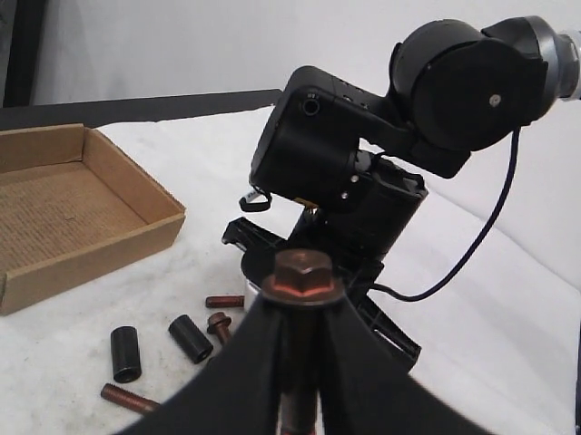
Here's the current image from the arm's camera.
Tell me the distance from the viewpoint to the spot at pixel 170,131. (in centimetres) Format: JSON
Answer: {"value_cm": 60.0}
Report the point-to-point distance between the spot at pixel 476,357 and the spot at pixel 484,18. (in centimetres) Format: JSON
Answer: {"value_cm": 48.3}
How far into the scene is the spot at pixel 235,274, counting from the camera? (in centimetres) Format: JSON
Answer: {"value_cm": 42.5}
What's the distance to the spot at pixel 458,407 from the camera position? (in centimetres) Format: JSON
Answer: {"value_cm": 40.3}
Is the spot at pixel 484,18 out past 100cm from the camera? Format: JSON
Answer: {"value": false}
